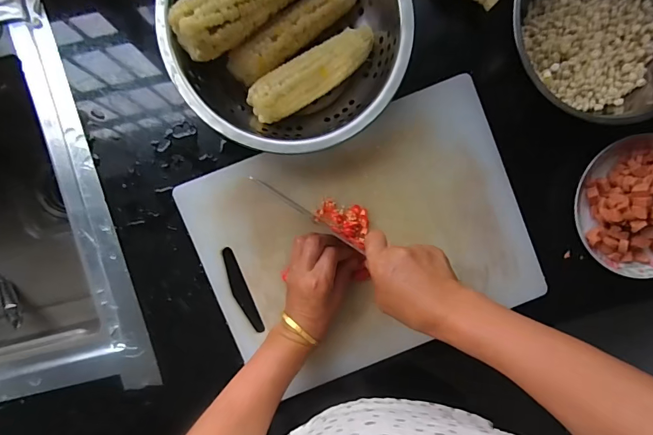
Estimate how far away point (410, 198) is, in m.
0.49
